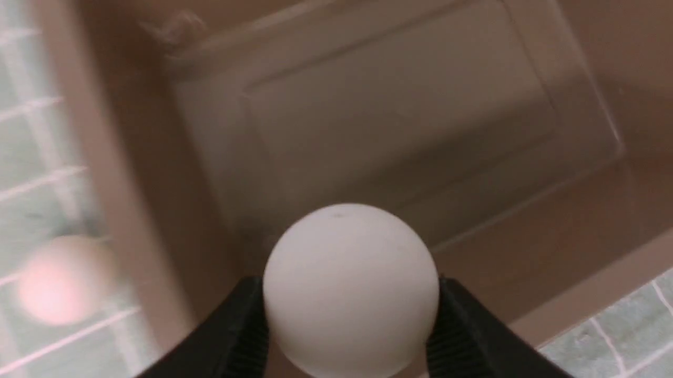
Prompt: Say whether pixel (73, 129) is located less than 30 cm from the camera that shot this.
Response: yes

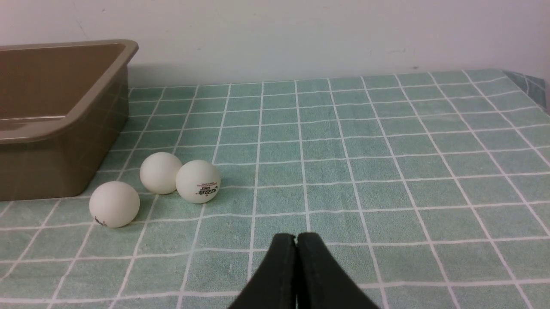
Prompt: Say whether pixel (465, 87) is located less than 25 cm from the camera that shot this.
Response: no

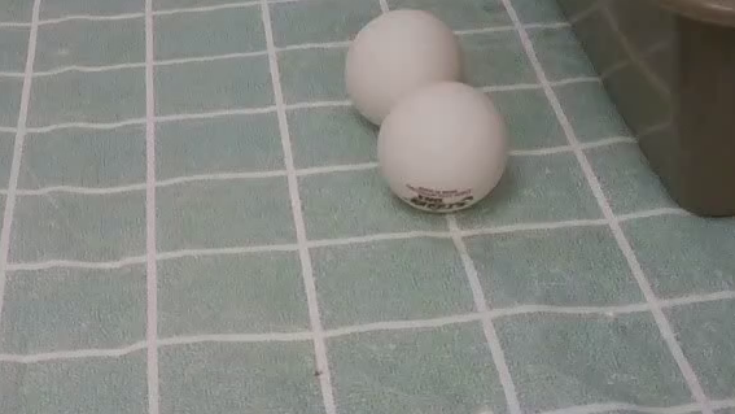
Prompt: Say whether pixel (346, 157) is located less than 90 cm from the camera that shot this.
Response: yes

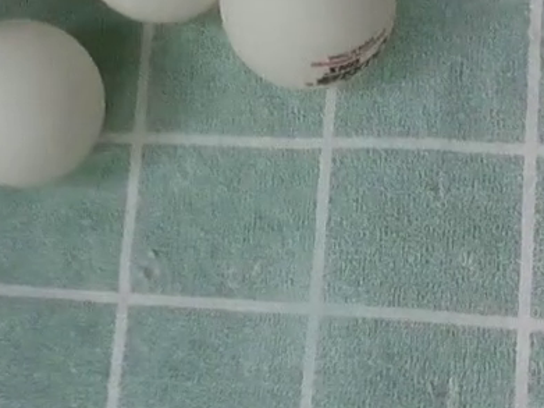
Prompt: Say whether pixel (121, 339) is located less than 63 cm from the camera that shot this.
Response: yes

